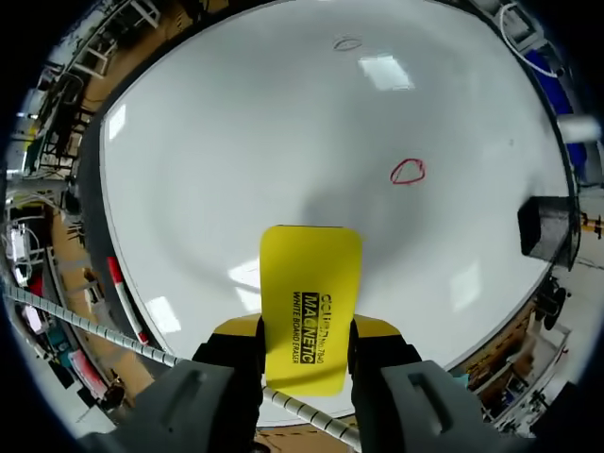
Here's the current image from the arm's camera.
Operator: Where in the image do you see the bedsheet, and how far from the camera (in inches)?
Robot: I can't see the bedsheet here.
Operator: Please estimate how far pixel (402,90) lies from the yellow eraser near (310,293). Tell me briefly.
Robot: It comes to 8.0 inches.
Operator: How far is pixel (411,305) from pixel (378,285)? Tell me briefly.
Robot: Approximately 1.8 inches.
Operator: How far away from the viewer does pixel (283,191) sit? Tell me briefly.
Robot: Estimated at 6.4 inches.
